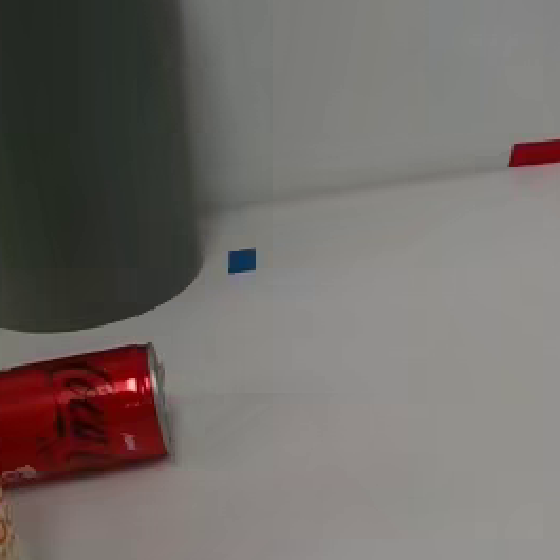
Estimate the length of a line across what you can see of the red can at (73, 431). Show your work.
Actual size ≈ 5.2 cm
Edges: (61, 360), (81, 473)
Size in the image = √((81 - 61)² + (473 - 360)²) = 115 px
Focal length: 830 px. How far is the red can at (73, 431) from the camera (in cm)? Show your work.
Distance = focal length × actual size / size in the image = 830 × 5.2 / 115 = 37.5 cm
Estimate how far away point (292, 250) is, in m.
0.576
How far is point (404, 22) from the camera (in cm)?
58.8
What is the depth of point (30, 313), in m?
0.518
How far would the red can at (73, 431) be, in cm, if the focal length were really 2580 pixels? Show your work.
Distance = focal length × actual size / size in the image = 2580 × 5.2 / 115 = 116.7 cm
